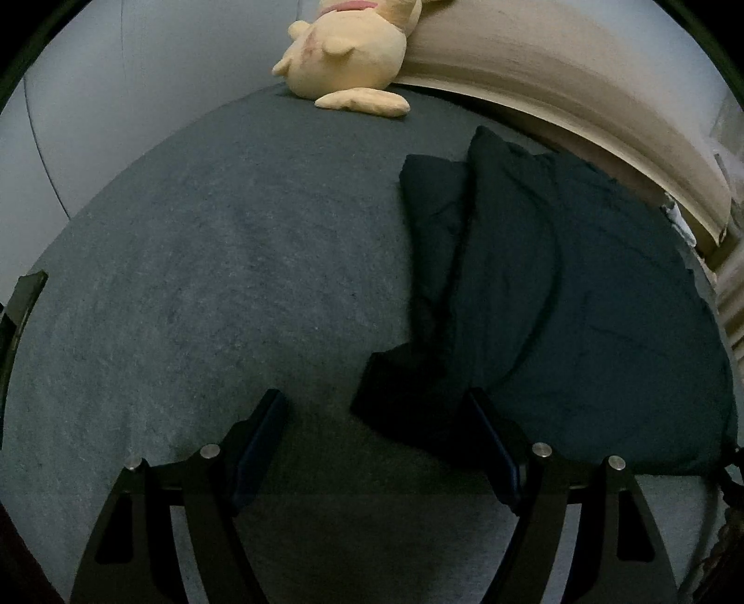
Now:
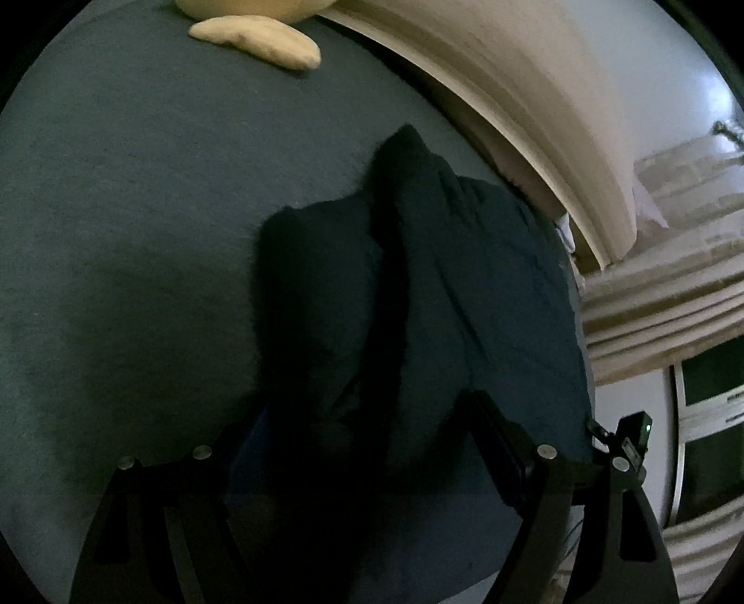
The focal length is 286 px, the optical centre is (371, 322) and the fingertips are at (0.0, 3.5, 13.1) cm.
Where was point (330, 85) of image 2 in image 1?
[424, 123]
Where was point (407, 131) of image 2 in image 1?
[480, 129]
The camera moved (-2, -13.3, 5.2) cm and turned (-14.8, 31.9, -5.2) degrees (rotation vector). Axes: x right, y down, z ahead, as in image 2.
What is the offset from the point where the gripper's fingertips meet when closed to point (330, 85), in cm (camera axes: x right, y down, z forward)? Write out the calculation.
In image 1: (424, 123)
Lens distortion: large, but it mostly cancels out here
Corrected for the turn = (424, 123) rotated by (14.8, -31.9, 5.2) degrees = (279, -27)
Parallax in y = -27 - 85 = -112 px
Pixels from centre = -27 - 322 = -349 px
Depth = (focal length * move down - pixels from centre * move ahead) / parallax = (286 * (-13.3) - (-349) * 5.2) / (-112) = (-3803.8 - (-1814.8)) / (-112) = -1989 / (-112) = 17.8 cm
Right of the camera ~ -3.5 cm
Down from the camera ~ -20.1 cm
Offset = (right, down, depth) - fingertips = (-3.5, -20.1, 17.8) - (0.0, 3.5, 13.1) = (-3.5, -23.6, 4.7) cm
Between the fingers? no
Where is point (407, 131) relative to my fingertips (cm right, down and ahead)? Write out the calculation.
In image 1: (480, 129)
Lens distortion: too large to triangulate
Estimated depth ~ 18.7 cm
Right of the camera ~ 2.8 cm
Down from the camera ~ -15.1 cm
Offset = (right, down, depth) - fingertips = (2.8, -15.1, 18.7) - (0.0, 3.5, 13.1) = (2.8, -18.6, 5.6) cm
Between the fingers? no
